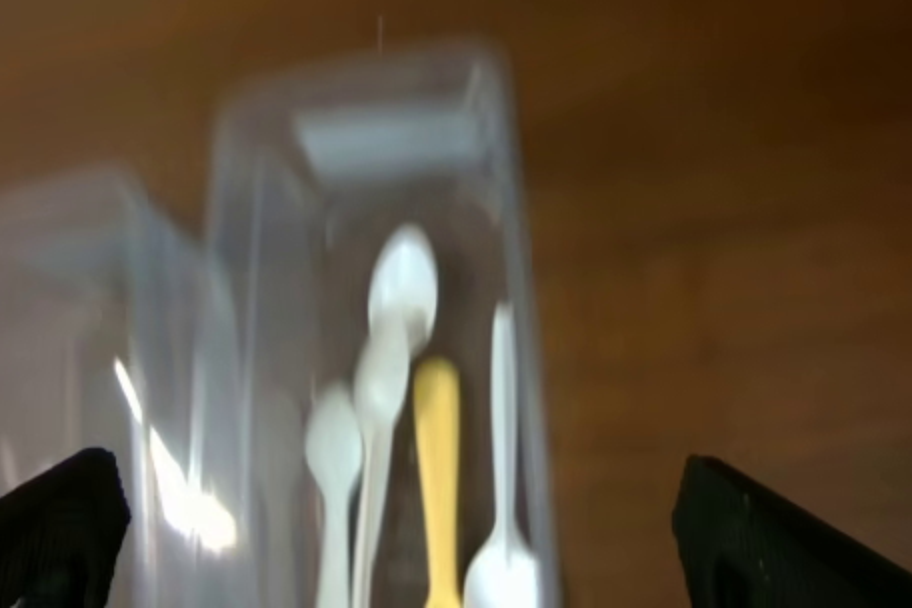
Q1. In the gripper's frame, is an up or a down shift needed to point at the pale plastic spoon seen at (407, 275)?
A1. down

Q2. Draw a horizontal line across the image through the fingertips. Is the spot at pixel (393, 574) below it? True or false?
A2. true

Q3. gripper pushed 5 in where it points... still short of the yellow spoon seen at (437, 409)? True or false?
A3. true

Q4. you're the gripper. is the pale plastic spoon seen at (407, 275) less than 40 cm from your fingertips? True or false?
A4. true

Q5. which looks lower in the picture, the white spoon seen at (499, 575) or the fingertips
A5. the white spoon seen at (499, 575)

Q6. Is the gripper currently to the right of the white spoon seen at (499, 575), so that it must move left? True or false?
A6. false

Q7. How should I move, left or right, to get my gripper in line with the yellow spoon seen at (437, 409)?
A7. right

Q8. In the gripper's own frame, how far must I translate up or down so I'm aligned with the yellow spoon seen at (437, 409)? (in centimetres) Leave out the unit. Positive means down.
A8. 13.4

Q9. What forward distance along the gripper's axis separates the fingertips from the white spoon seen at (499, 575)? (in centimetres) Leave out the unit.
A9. 13.1

